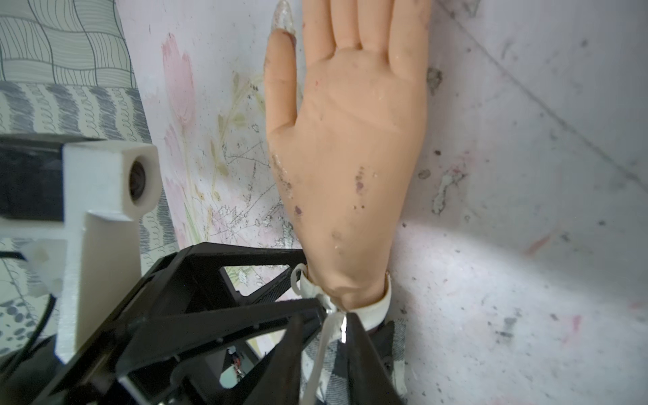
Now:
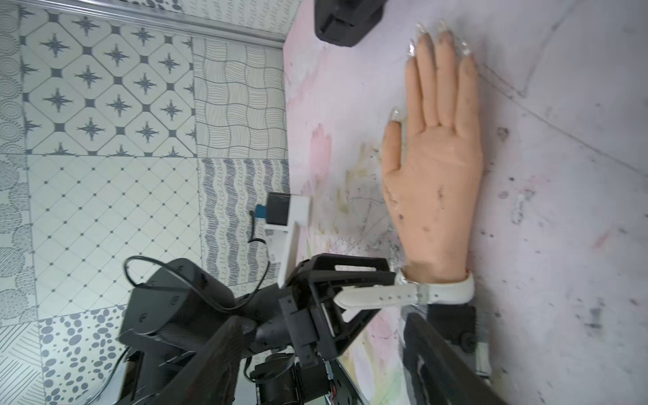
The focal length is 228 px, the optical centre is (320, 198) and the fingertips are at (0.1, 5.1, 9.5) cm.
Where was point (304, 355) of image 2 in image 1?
out of view
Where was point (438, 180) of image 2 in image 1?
[356, 156]
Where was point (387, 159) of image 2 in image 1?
[274, 105]
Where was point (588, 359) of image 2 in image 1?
[492, 363]
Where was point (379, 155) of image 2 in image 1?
[261, 95]
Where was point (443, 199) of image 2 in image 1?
[364, 192]
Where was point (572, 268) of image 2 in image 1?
[494, 274]
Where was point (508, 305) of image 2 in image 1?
[416, 304]
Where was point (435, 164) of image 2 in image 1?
[351, 124]
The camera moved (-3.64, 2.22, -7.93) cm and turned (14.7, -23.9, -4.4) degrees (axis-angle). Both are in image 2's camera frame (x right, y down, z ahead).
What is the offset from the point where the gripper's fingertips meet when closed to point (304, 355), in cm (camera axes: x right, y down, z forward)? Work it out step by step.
Match in image 1: out of view, so can't triangulate
Estimated depth ≈ 19.1 cm
Right of the camera ≈ -1.3 cm
Down from the camera ≈ 12.3 cm
Offset = (right, down, depth) - fingertips = (-1.3, 12.3, 19.1) - (0.1, 5.1, 9.5) = (-1.4, 7.2, 9.6) cm
Between the fingers? no
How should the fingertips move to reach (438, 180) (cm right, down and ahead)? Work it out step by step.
Match in image 1: (356, 156)
Lens distortion: small
With the camera's turn undone = (356, 156) rotated by (-14.7, 23.9, 4.4) degrees = (468, 221)
Parallax in y = 221 - 180 = 41 px
Pixels from centre = 221 - 198 = 23 px
Depth = (focal length × move down - pixels from centre × move ahead) / parallax = (228 × 2.22 - 23 × (-7.93)) / 41 = (506.16 - (-182.39)) / 41 = 688.55 / 41 = 16.8 cm
Right of the camera = (x - centre x) × depth / focal length = (438 - 320) × 16.8 / 228 = 8.7 cm
Down from the camera = (y - centre y) × depth / focal length = (180 - 198) × 16.8 / 228 = -1.3 cm
Offset = (right, down, depth) - fingertips = (8.7, -1.3, 16.8) - (0.1, 5.1, 9.5) = (8.6, -6.4, 7.3) cm
Between the fingers? no
